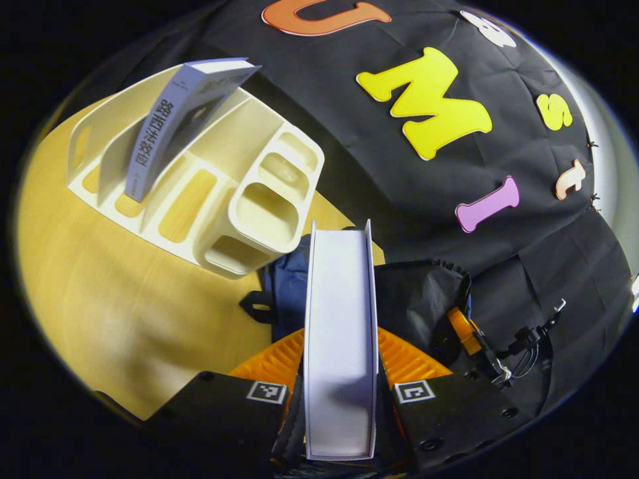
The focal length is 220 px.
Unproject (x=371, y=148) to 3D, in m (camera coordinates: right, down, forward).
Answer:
(0.140, -0.291, 0.525)

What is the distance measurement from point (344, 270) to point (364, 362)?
59 mm

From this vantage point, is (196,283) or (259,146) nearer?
(196,283)

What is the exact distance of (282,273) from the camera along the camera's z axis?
14.31 inches

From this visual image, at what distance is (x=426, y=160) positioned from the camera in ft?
1.741

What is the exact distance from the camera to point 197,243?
11.43 inches

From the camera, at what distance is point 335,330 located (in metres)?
0.099

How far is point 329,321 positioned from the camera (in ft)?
0.338

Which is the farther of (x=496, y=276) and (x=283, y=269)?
(x=496, y=276)

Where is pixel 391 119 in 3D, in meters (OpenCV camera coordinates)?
(0.182, -0.365, 0.452)

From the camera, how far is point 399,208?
0.673 m

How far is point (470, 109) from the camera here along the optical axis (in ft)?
1.200

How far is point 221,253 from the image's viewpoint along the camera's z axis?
0.899 feet

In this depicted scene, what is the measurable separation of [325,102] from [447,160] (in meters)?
0.402

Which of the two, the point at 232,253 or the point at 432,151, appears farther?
the point at 432,151

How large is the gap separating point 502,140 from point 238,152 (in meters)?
0.741

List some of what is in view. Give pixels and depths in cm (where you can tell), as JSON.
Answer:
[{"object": "schoolbag", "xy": [419, 305]}, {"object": "cream bookshelf", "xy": [225, 193], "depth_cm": 37.1}, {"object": "desk", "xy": [132, 312]}]

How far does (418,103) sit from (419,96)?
2.4 cm
